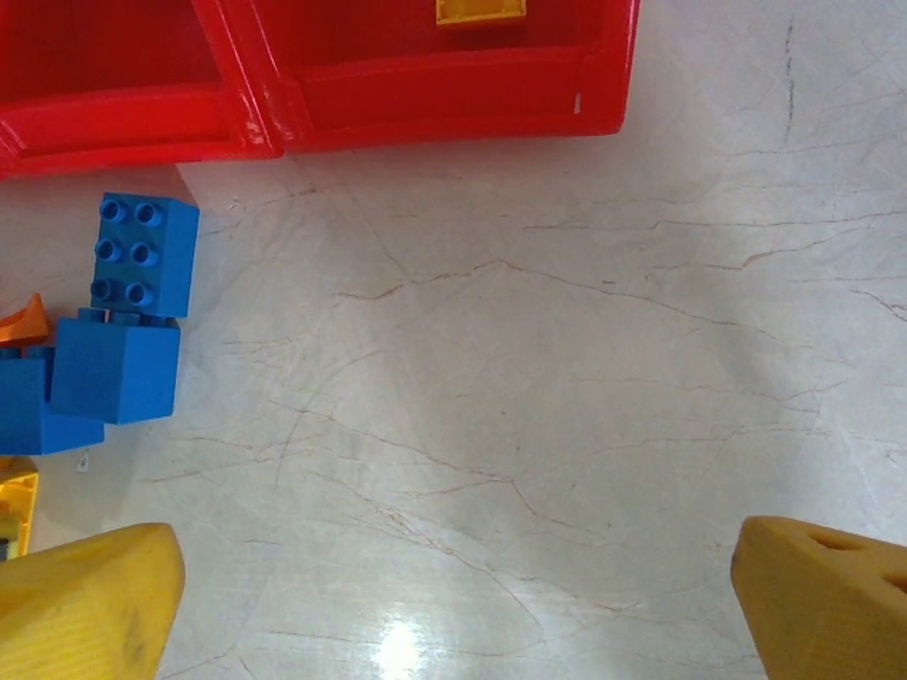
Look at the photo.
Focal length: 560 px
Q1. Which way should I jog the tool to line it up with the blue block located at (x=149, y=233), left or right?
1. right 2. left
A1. 2

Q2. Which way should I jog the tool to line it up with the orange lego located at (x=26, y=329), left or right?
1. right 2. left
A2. 2

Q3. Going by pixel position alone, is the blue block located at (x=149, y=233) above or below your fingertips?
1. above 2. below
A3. 1

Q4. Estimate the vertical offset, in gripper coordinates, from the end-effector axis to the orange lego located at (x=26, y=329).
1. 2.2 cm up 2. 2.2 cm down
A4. 2

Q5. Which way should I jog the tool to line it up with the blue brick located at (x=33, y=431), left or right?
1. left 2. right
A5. 1

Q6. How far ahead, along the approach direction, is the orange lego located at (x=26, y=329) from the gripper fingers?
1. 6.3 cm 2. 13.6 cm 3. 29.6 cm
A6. 2

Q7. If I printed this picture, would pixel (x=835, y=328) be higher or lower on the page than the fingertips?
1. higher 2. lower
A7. 1

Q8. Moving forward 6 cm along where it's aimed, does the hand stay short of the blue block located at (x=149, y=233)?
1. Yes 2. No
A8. 1

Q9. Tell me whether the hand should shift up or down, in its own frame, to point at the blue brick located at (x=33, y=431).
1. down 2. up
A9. 1

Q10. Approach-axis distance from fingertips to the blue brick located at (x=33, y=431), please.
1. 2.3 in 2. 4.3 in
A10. 2

